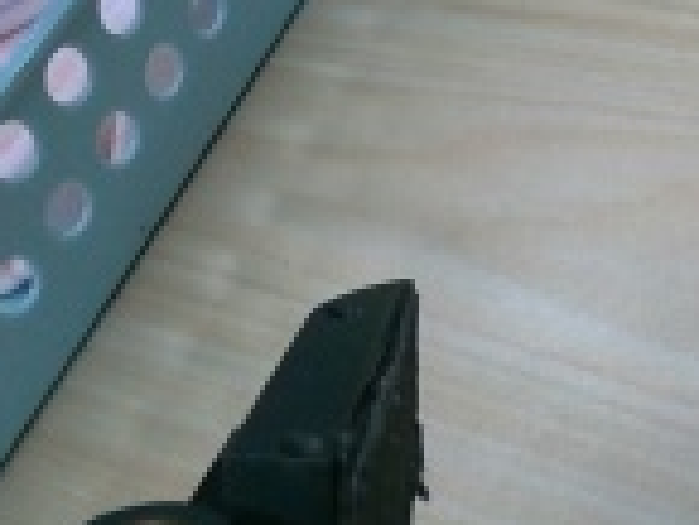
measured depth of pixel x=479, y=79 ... 0.199 meters
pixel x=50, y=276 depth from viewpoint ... 0.181 meters
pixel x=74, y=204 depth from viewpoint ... 0.184 meters
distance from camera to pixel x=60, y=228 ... 0.182 meters
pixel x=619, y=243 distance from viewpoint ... 0.169 meters
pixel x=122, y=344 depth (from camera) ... 0.192 meters
